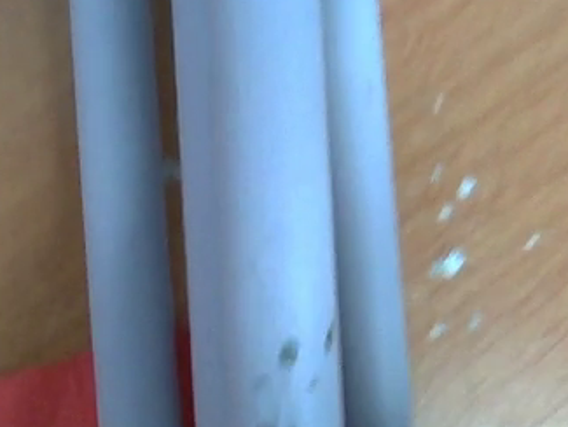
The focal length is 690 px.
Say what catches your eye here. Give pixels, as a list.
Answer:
- folded stand legs (254, 301)

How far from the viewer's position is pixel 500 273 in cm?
13.6

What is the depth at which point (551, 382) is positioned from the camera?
0.134 metres

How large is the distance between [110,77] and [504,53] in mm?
79

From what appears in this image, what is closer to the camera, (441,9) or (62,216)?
(62,216)

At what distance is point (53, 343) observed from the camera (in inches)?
4.53

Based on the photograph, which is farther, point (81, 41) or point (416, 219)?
point (416, 219)

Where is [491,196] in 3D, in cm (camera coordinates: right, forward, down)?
(4.0, 13.8, -0.3)

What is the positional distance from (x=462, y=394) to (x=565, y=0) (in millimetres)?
82

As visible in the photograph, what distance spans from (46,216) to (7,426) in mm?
37

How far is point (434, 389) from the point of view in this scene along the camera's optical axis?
12.9 centimetres

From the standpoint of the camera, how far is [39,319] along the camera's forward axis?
0.115 metres

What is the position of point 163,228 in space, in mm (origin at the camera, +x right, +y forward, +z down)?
(-20, 110, 2)

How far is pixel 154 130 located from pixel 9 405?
52mm

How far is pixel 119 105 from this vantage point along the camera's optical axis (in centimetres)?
10.9

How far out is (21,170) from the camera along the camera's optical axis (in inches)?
4.68

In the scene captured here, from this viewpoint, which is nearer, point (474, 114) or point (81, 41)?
point (81, 41)

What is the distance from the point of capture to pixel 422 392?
0.421 ft
